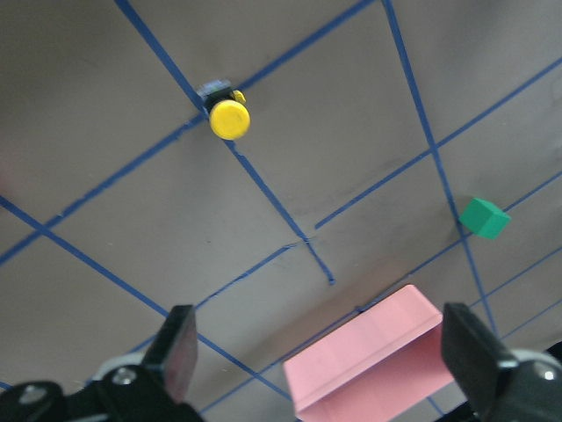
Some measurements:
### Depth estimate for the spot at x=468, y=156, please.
Roughly 638 millimeters.

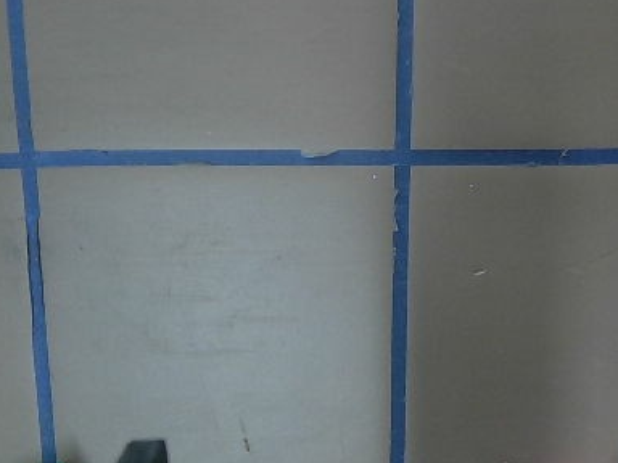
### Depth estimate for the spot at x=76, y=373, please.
Roughly 505 millimeters.

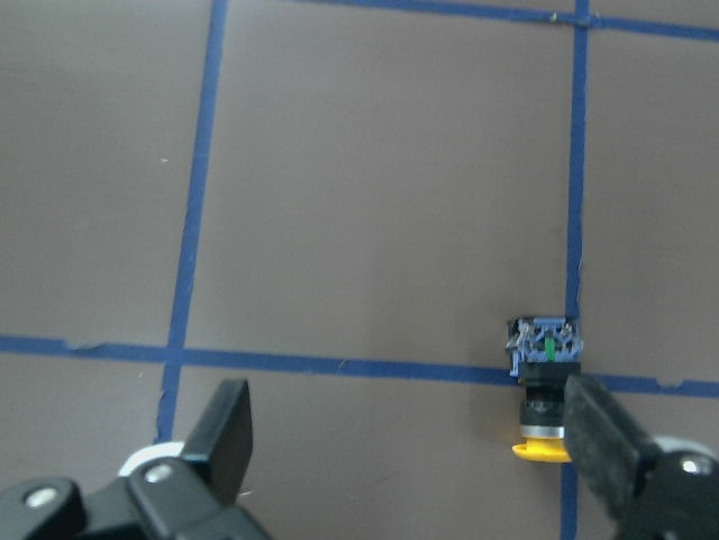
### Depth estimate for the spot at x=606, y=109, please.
Roughly 346 millimeters.

